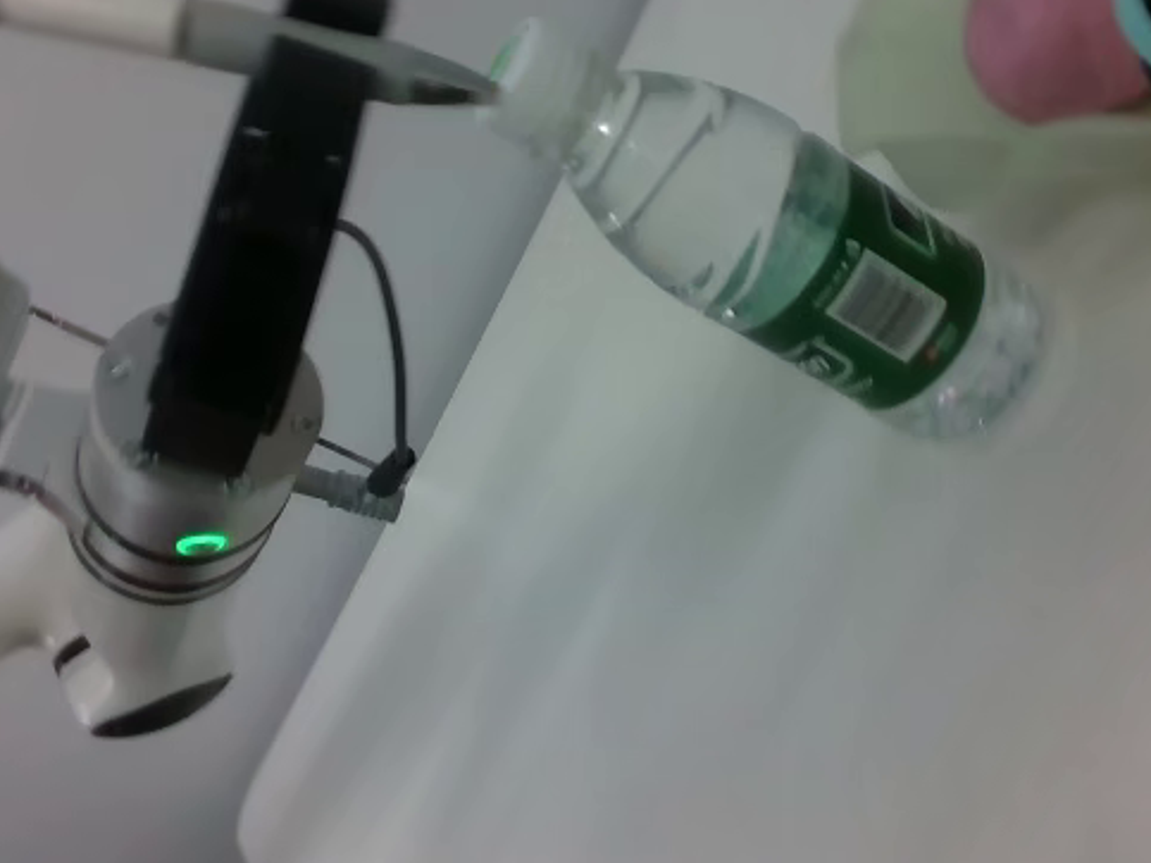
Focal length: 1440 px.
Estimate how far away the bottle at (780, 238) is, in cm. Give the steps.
Real span ≈ 17.9 cm
Opposite edges: (499, 59), (1020, 391)
Apparent span = sqrt((1020 - 499)^2 + (391 - 59)^2) = 618 px
Distance = focal length * real span / apparent span = 1440 * 17.9 / 618 = 41.7 cm
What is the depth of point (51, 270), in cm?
78.8
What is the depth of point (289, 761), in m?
0.802
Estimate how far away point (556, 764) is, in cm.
55.2
